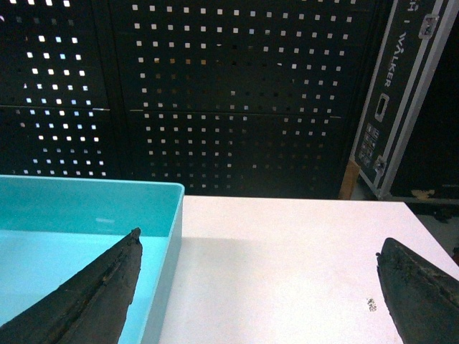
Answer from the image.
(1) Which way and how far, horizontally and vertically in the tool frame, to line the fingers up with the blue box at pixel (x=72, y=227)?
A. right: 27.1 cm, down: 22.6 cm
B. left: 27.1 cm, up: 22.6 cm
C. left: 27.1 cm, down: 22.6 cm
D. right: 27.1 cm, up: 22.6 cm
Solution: C
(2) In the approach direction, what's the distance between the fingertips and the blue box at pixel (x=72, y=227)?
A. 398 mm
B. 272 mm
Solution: B
